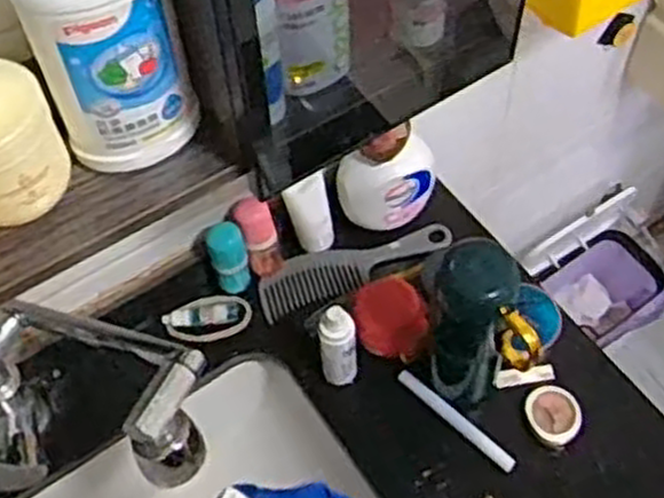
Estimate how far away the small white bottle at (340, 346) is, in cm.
78.8
